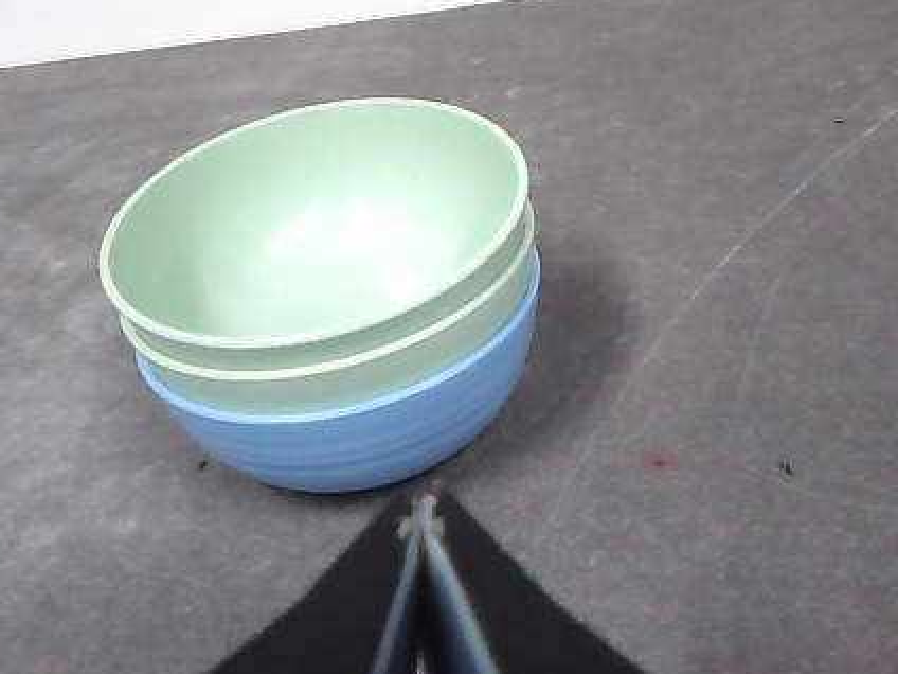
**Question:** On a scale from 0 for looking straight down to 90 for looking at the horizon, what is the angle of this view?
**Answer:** 55°

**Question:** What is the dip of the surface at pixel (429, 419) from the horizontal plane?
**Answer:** 75°

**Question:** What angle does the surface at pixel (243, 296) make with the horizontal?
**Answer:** 53°

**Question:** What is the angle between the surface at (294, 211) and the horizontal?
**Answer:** 72°

